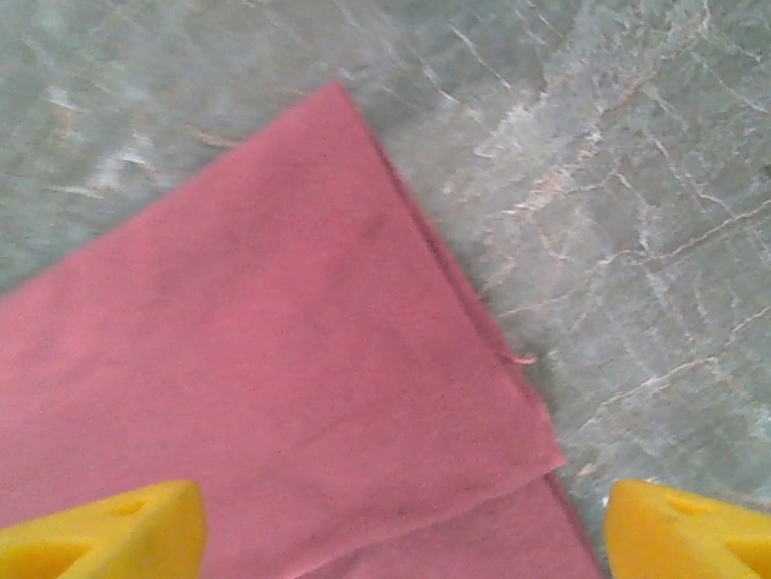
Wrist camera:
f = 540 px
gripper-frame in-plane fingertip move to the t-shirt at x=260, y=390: 4.7cm left; 3.1cm down
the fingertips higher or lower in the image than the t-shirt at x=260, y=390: lower
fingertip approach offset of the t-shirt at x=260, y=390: 7.8cm
